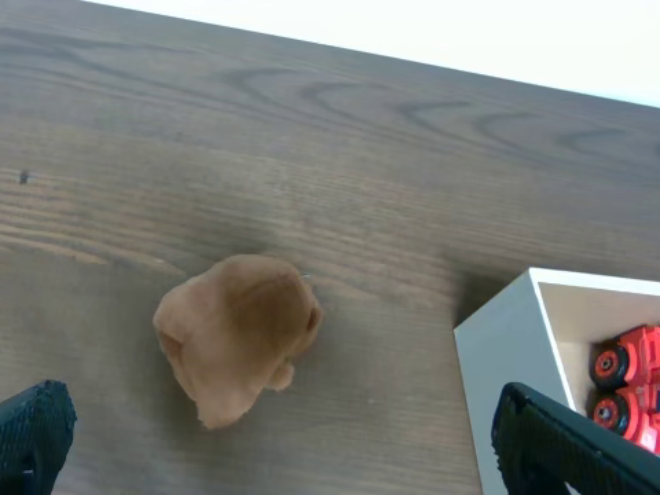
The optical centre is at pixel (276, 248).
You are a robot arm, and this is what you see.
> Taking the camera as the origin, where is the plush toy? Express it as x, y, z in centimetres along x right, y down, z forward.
[-2.2, 4.0, 25.7]
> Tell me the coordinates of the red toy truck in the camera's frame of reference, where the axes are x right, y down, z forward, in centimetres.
[26.3, 11.0, 30.7]
